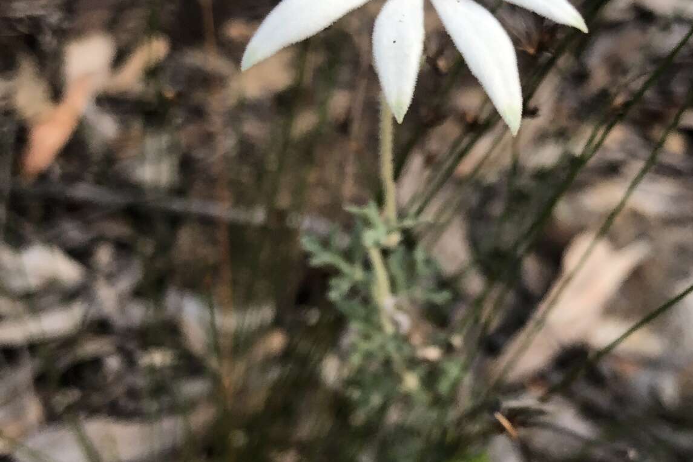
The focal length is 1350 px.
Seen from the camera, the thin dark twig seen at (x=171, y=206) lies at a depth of 391 millimetres.
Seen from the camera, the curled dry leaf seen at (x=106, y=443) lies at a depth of 352 millimetres.
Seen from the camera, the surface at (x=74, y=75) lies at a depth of 413 millimetres.
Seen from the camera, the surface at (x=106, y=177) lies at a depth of 399 millimetres.
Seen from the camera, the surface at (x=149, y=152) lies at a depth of 404 millimetres.
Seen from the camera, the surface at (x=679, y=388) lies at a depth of 386 millimetres.
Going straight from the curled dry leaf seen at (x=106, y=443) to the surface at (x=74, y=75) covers 124 millimetres.
